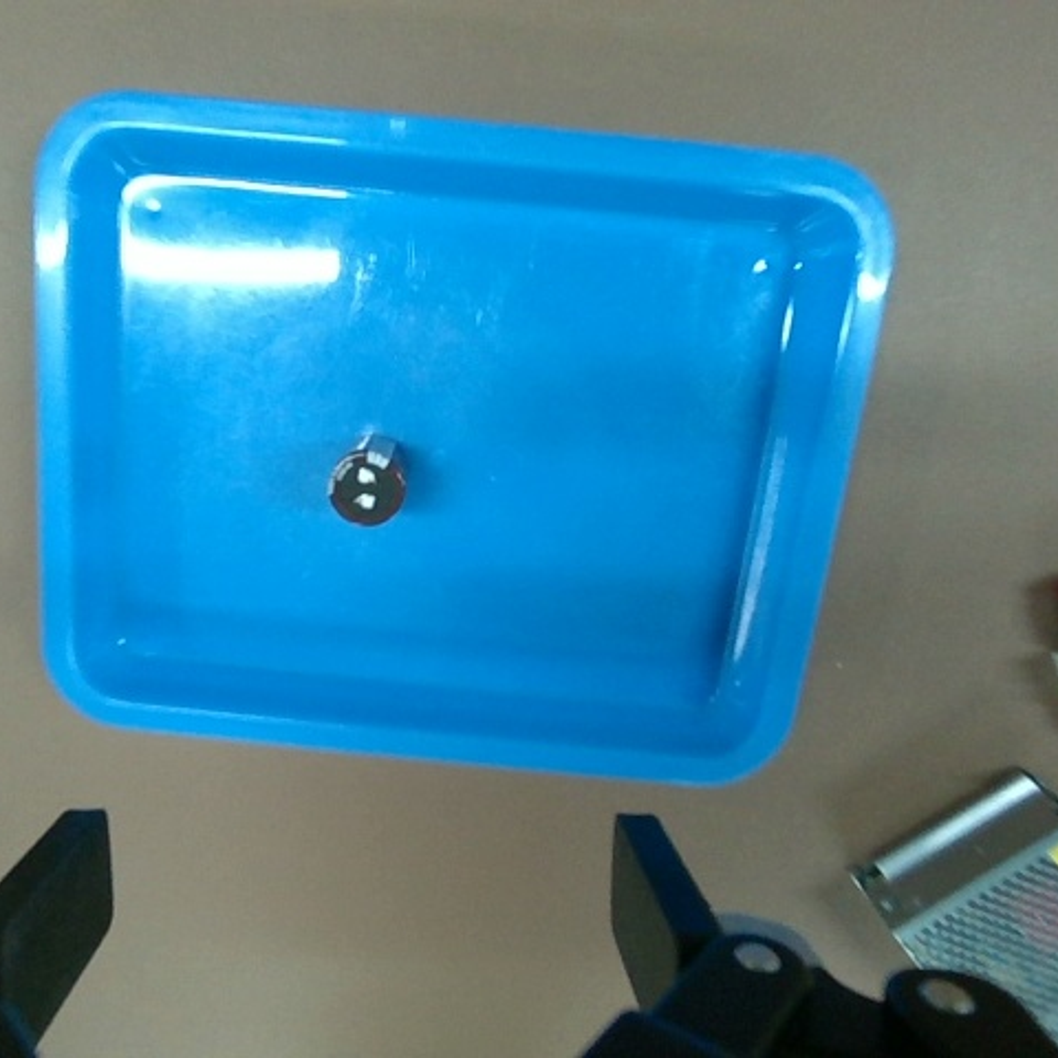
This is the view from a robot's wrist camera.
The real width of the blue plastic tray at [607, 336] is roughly 0.33 meters.
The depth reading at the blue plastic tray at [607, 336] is 0.37 meters.
